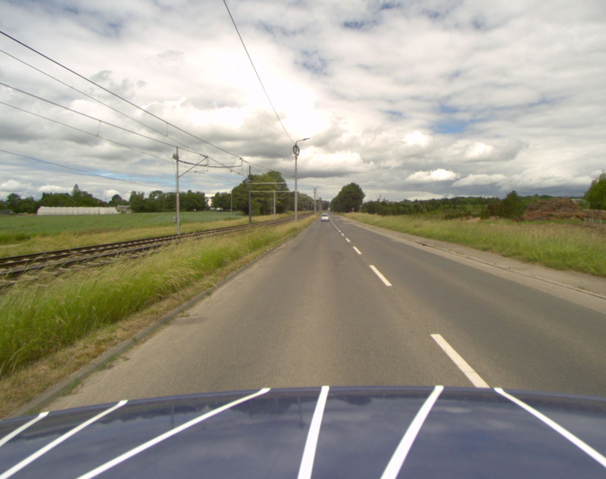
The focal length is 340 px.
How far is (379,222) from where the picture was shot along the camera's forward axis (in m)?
45.2

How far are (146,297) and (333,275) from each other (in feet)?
16.8

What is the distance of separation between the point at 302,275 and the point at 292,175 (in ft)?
79.9

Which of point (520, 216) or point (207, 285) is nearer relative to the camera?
point (207, 285)

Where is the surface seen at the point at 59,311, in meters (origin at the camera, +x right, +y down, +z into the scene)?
(-2.59, 0.76, 3.87)

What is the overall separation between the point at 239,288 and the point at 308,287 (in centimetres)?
164

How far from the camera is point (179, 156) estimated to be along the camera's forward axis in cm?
3352

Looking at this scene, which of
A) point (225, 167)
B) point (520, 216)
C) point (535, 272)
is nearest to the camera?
point (535, 272)

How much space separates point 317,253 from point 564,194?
233 ft

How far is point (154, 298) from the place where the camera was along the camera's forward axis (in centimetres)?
574

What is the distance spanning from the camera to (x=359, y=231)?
30.3 meters

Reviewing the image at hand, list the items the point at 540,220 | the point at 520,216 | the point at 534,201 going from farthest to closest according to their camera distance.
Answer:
1. the point at 534,201
2. the point at 520,216
3. the point at 540,220

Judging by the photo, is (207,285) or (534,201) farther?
(534,201)

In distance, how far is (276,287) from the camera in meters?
8.18

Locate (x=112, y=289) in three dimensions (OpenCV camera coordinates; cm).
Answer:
(-260, 68, 490)

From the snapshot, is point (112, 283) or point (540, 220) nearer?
point (112, 283)

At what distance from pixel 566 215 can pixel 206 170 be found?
4479cm

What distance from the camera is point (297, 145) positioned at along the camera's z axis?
32.5 metres

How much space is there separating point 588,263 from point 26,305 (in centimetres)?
1184

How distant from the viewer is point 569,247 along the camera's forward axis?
9707 millimetres

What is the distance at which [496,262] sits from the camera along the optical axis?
36.6ft

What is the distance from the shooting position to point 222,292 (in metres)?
7.78

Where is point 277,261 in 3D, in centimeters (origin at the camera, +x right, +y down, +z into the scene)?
(-90, 78, 1263)
